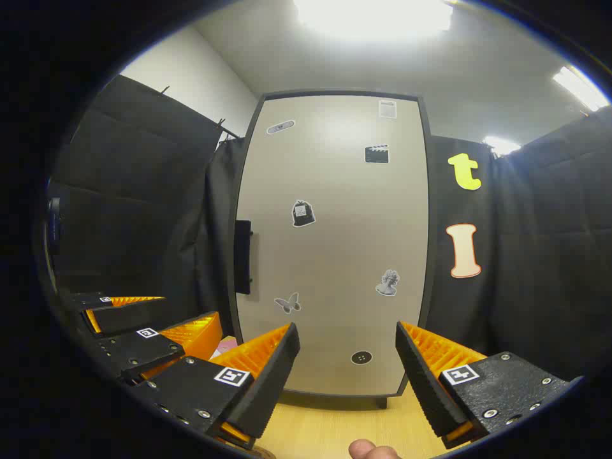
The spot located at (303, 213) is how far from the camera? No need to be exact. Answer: 38 cm
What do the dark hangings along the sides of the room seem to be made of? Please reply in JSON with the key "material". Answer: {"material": "fabric"}
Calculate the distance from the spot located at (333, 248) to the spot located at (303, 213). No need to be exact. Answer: 9 cm
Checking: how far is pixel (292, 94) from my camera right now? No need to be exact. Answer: 40 cm
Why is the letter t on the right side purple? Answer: The letter t isn't purple; it's yellow-green.
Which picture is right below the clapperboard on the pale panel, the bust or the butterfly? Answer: The picture of the bust is below the clapperboard, on the right side of the panel.
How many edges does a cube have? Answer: A cube has 12 edges.
